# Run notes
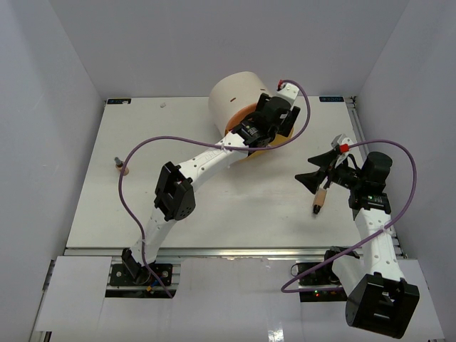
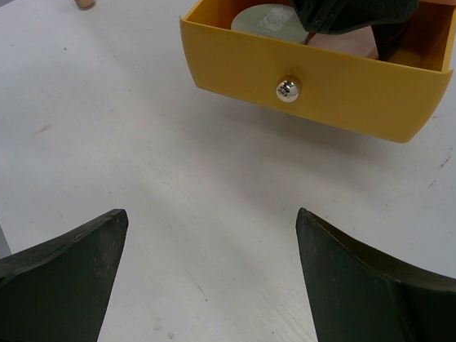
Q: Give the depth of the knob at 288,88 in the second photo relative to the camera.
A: 27.6 cm
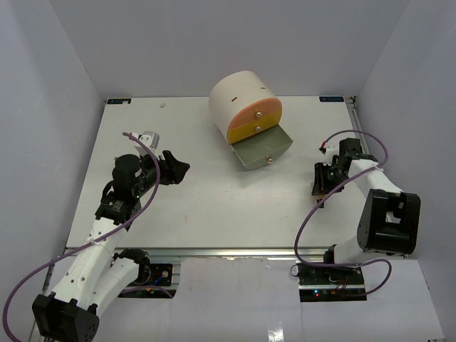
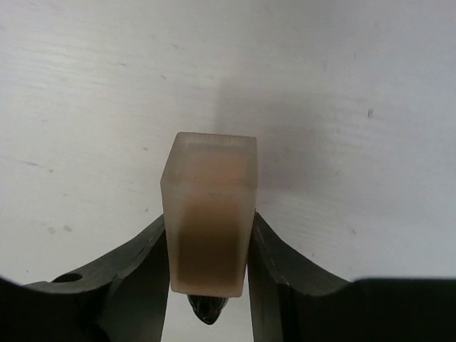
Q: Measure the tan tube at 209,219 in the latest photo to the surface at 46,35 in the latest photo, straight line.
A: 13.7 cm
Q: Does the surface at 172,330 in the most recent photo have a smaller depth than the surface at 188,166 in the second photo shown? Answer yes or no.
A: yes
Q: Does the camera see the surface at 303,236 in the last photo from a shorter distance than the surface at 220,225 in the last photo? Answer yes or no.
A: no
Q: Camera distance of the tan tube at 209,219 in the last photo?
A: 10.3 cm
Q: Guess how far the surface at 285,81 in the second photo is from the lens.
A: 27.5 cm
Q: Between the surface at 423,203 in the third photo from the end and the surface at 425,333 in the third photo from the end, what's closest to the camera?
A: the surface at 425,333 in the third photo from the end
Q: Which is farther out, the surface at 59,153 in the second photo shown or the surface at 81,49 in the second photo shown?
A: the surface at 81,49 in the second photo shown
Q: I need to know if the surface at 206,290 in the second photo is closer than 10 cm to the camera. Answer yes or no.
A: no
